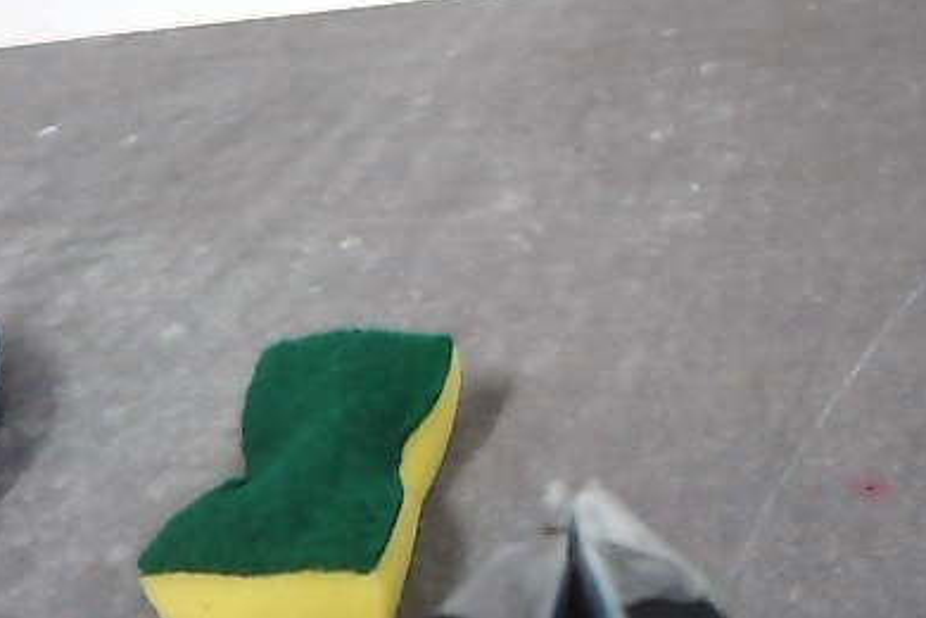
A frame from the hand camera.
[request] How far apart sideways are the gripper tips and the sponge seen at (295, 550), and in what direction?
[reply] 0.071 m to the left
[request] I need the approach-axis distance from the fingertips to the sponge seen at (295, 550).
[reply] 0.117 m
